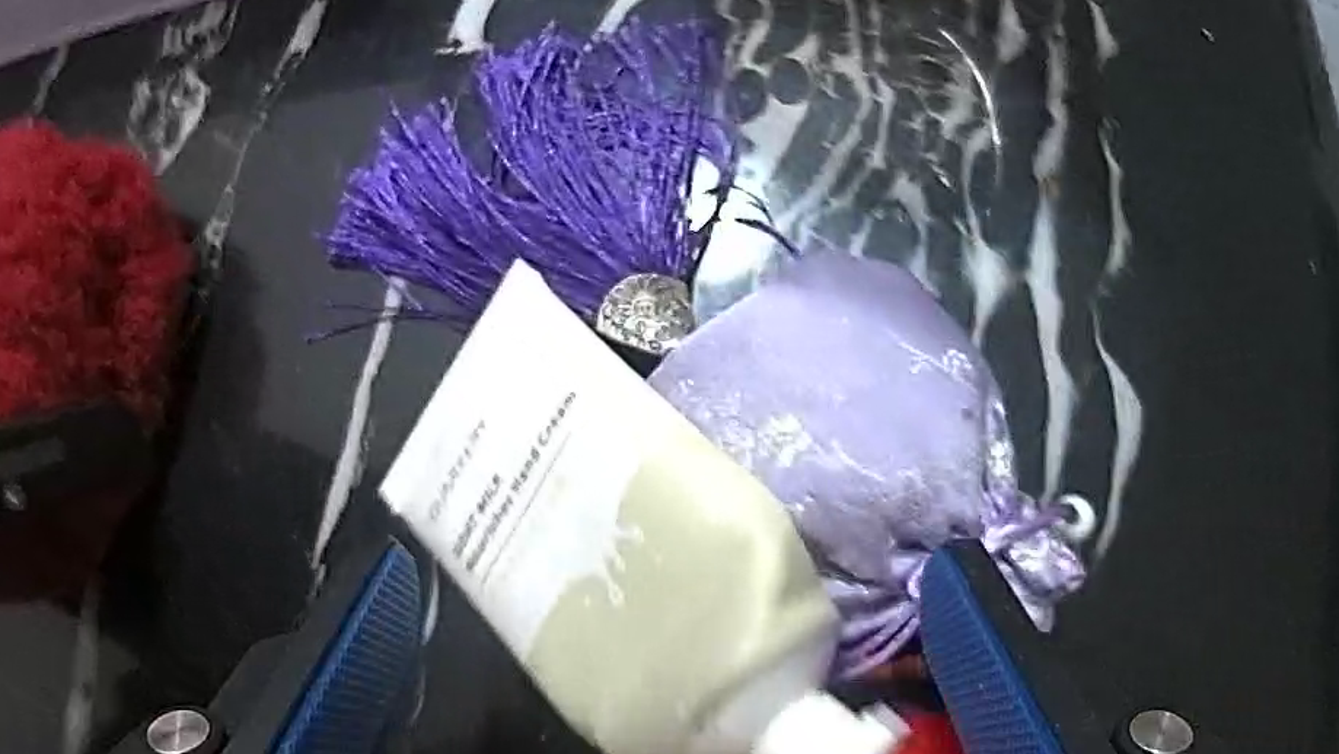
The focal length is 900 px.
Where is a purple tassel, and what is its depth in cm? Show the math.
Location: (579, 184)
Opposite edges: (351, 177), (733, 168)
Apparent size = √((733 − 351)² + (177 − 168)²) = 382 px
Real size ≈ 8.3 cm
Depth = focal length × real size ÷ apparent size = 900 × 8.3 ÷ 382 = 19.6 cm
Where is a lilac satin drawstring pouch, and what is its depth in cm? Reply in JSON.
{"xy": [837, 381], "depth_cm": 12.8}
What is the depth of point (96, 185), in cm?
15.9
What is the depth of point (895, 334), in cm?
13.1
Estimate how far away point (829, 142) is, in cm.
18.4
